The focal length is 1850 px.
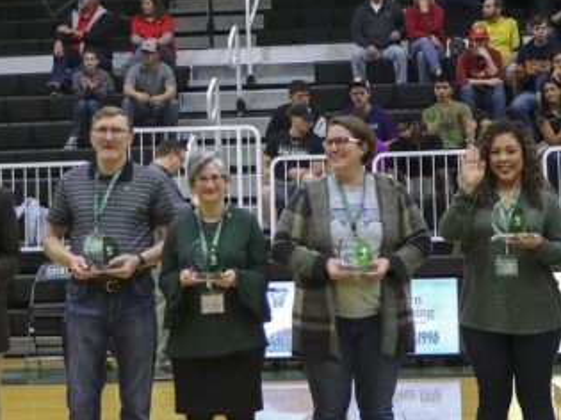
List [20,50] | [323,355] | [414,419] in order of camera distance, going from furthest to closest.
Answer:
1. [20,50]
2. [414,419]
3. [323,355]

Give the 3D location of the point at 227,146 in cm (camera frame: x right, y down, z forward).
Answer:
(-49, -57, 1682)

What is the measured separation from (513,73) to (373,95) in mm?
1537

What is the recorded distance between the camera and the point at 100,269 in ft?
25.9

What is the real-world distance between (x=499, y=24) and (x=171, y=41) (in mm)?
3352

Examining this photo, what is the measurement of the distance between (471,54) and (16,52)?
5.48m

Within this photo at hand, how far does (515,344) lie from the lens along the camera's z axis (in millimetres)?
7857

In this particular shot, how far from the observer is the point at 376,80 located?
18.9 metres

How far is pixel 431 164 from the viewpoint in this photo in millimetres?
15221

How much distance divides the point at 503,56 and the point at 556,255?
10628mm

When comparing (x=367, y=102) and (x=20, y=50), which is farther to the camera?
(x=20, y=50)

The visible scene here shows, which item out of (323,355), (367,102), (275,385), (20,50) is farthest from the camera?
(20,50)

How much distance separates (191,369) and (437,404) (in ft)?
14.1

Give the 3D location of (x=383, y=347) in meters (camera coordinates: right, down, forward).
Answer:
(0.44, 0.59, 7.89)

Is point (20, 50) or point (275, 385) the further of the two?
point (20, 50)

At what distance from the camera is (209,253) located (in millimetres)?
7847

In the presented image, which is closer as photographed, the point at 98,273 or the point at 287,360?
the point at 98,273

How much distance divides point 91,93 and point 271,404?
21.0 feet

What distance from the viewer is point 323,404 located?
7864mm

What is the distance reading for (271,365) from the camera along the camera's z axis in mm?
14623

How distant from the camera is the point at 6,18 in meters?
20.5

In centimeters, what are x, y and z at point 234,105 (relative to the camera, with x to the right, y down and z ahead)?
(-50, -113, 2009)

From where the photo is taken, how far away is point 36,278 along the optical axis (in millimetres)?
15513
